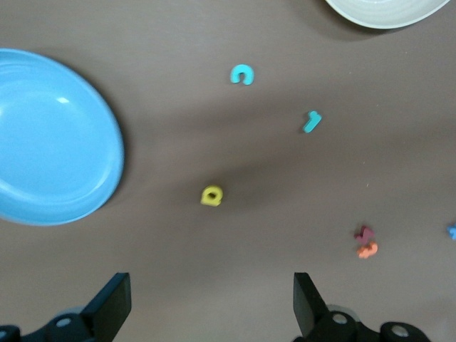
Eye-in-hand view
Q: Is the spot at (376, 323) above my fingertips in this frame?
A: no
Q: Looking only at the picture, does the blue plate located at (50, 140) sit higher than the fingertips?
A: yes
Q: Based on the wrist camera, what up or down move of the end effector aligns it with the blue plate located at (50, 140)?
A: 8.8 centimeters up
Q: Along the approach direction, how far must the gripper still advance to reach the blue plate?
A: around 16.1 centimeters
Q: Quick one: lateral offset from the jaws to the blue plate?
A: 19.9 centimeters to the left
